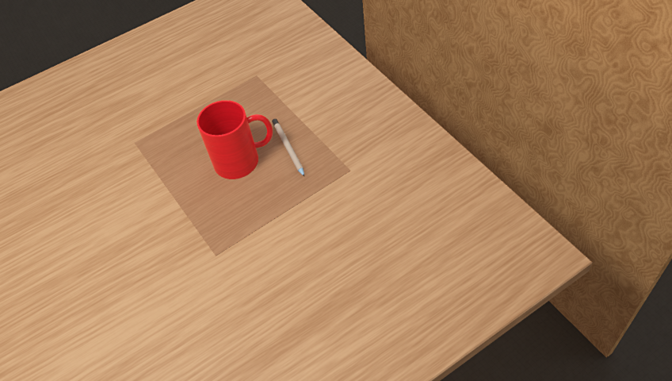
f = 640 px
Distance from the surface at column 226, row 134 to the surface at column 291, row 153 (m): 0.140 meters
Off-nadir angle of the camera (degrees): 37 deg
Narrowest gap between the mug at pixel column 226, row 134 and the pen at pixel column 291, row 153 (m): 0.032 meters
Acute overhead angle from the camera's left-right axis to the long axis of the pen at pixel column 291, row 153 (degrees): 66 deg
